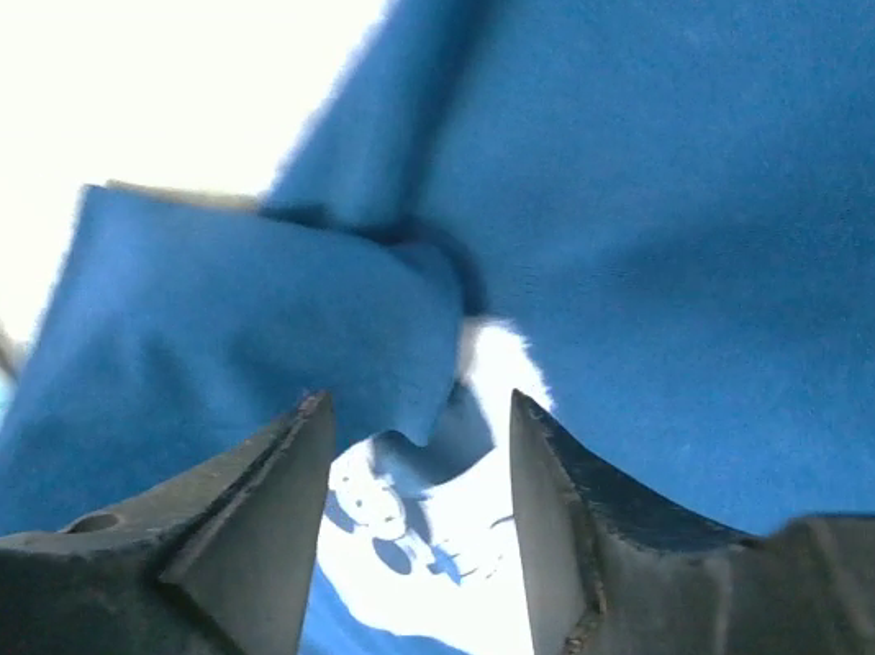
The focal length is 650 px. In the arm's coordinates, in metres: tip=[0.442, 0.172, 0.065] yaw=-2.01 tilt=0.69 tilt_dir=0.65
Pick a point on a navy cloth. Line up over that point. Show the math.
Navy cloth: pixel (659, 154)
Going straight down, the gripper lands at: (529, 315)
Error right in the picture ≈ 0.029 m
Error up in the picture ≈ 0.052 m
Picture right, in the arm's axes = (cos(yaw), sin(yaw)) = (cos(-2.01), sin(-2.01)) = (-0.425, -0.905)
Picture up, in the arm's axes = (-sin(yaw), cos(yaw)) = (0.905, -0.425)
Move = error right × picture right + error up × picture up = 0.029 × (-0.425, -0.905) + 0.052 × (0.905, -0.425) = (0.035, -0.048) m
Target = tip + move = (0.442, 0.172) + (0.035, -0.048) = (0.477, 0.124) m
Distance to move = √(0.035² + (-0.048)²) = 0.059 m
Already lined up (within 0.02 m)? 0.059 ≥ 0.02, so no
